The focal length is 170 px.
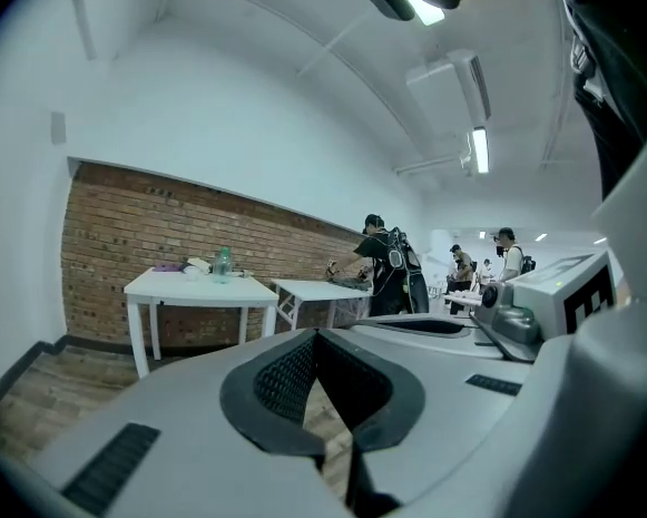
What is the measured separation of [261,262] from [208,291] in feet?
2.331

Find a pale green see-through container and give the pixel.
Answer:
(223, 263)

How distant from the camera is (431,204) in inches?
140.51

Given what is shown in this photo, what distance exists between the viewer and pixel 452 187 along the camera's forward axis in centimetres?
320.6

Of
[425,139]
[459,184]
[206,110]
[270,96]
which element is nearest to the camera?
[206,110]

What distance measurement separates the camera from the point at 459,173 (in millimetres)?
2804

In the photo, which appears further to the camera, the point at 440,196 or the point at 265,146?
the point at 440,196

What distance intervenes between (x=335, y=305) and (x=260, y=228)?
1182 mm

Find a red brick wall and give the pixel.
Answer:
(126, 226)

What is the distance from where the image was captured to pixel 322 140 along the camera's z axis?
5.166 feet

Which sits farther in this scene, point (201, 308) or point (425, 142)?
point (425, 142)

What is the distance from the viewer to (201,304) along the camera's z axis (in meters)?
0.693

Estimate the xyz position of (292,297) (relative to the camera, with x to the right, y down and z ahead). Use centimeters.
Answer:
(-26.1, 33.2, 139.5)

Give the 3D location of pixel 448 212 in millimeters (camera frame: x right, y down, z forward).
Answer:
(2870, -1026, 3305)

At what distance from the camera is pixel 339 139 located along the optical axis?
1.729 m

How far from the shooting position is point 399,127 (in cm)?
197.9

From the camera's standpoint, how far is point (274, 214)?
149.2 cm

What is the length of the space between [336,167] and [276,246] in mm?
1122

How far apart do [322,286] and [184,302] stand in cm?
111.2

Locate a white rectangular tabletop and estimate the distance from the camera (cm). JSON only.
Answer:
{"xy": [199, 289], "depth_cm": 76.6}
